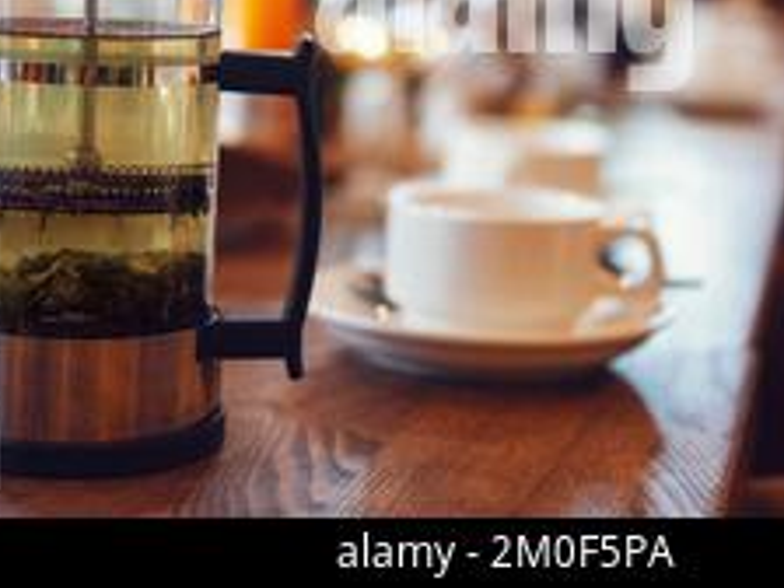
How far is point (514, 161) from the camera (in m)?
1.563
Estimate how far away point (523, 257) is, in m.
1.069
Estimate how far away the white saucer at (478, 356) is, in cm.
103.9
